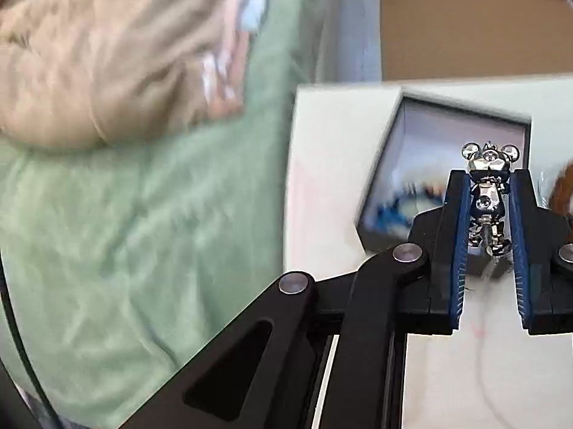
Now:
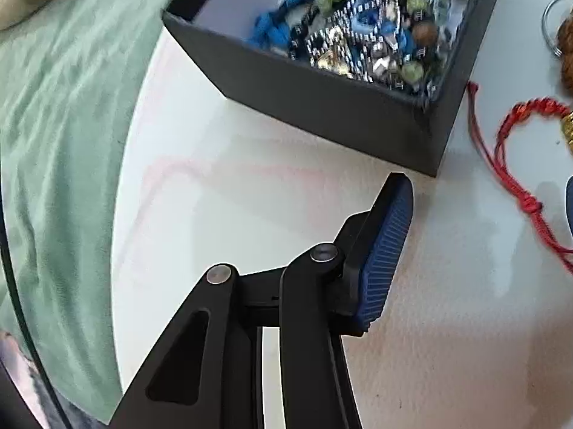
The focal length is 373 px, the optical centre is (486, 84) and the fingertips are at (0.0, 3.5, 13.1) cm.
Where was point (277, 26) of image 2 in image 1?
[394, 214]
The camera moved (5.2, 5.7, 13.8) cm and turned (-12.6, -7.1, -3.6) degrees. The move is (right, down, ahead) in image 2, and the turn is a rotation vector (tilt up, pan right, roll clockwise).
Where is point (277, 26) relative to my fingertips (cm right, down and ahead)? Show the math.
Same point in image 1: (394, 214)
Lens distortion: too large to triangulate
Estimated depth ≈ 14.2 cm
Right of the camera ≈ -9.1 cm
Down from the camera ≈ -2.5 cm
Offset = (right, down, depth) - fingertips = (-9.1, -2.5, 14.2) - (0.0, 3.5, 13.1) = (-9.1, -6.0, 1.1) cm
Would the fingertips close on that exact spot? no
